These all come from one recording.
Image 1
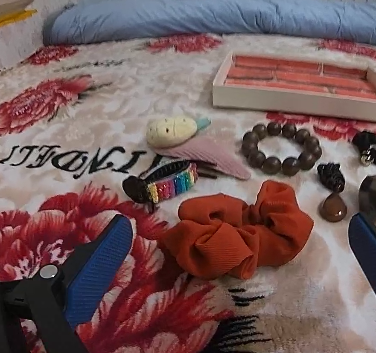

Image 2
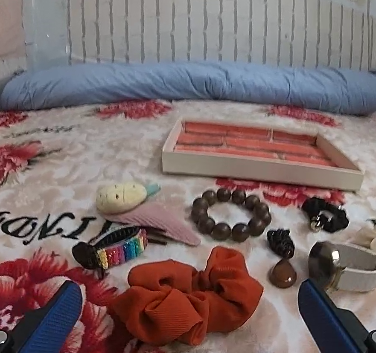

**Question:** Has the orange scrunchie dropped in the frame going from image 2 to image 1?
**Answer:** No.

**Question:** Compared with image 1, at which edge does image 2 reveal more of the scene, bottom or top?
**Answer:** Top.

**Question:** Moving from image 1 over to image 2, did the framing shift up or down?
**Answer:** Up.

